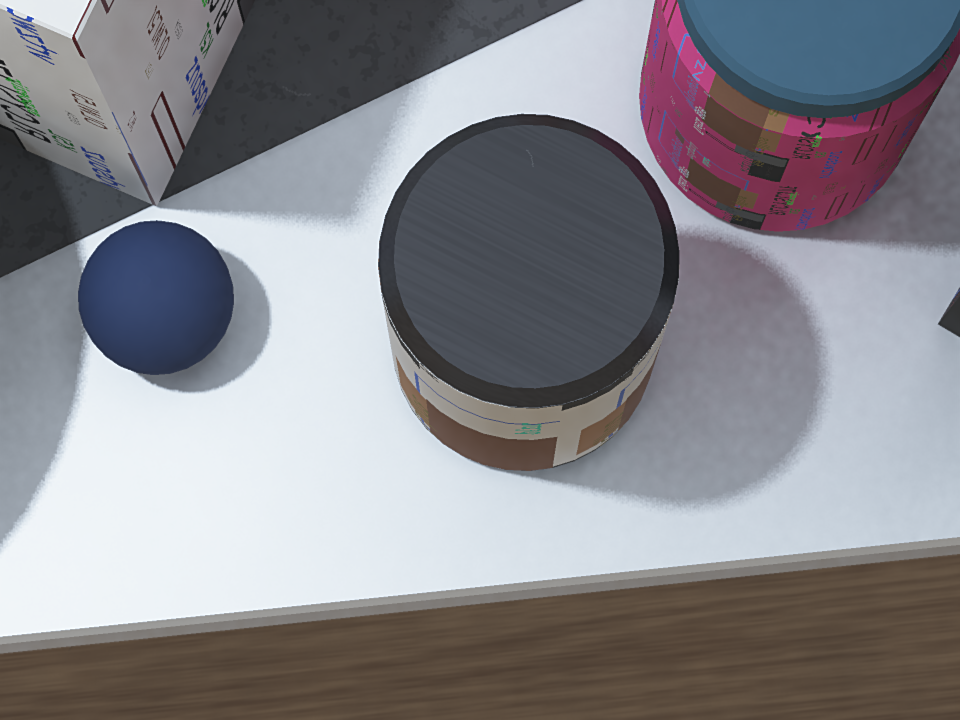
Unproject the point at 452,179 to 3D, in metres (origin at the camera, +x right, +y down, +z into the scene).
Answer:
(-0.007, -0.044, 0.667)

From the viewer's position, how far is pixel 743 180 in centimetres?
72.6

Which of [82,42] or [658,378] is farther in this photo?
[658,378]

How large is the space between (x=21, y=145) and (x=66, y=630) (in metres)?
0.139

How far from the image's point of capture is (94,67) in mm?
649

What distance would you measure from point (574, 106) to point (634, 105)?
17 millimetres

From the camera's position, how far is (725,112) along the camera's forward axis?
2.233 feet

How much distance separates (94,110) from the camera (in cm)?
68.9

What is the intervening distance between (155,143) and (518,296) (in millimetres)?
135

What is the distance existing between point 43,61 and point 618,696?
2.853ft

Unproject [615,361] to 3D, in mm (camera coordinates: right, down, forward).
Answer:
(33, 0, 658)

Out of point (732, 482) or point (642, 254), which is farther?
point (732, 482)

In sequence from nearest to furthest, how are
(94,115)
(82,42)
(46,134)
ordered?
(82,42) < (94,115) < (46,134)

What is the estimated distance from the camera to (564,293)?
661mm

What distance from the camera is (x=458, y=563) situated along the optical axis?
0.759 m

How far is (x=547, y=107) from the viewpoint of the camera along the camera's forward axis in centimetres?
78.4

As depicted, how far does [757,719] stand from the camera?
1.469 m
